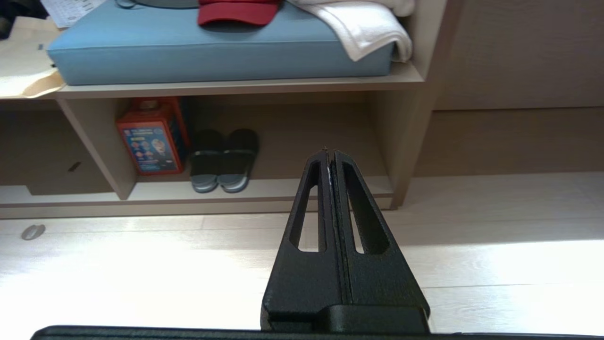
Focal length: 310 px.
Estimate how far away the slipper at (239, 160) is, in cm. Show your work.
Physical span ≈ 9.8 cm
Endpoints: (223, 156), (253, 164)
Apparent span = sqrt((253 - 223)^2 + (164 - 156)^2) = 31 px
Depth = focal length * physical span / apparent span = 310 * 9.8 / 31 = 98.0 cm
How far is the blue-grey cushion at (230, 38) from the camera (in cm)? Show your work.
Physical span ≈ 57.9 cm
Endpoints: (51, 43), (336, 36)
Apparent span = sqrt((336 - 51)^2 + (43 - 36)^2) = 285 px
Depth = focal length * physical span / apparent span = 310 * 57.9 / 285 = 63.0 cm
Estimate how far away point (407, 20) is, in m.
0.731
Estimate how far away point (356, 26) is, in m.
0.612
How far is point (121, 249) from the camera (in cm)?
85.9
